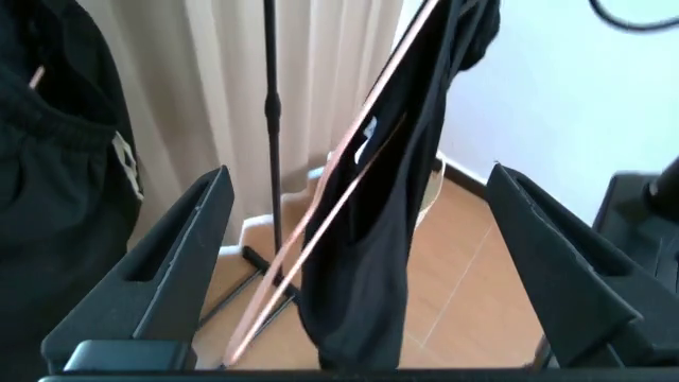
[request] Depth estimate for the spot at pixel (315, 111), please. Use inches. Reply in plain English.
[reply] Estimated at 49.7 inches.
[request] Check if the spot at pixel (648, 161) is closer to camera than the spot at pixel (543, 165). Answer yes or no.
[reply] yes
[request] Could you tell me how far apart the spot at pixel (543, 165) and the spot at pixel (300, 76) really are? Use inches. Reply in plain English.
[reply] That's roughly 41.4 inches.
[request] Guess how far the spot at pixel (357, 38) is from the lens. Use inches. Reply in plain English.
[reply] Its depth is about 46.4 inches.
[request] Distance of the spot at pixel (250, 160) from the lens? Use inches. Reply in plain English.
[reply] Depth: 45.7 inches.
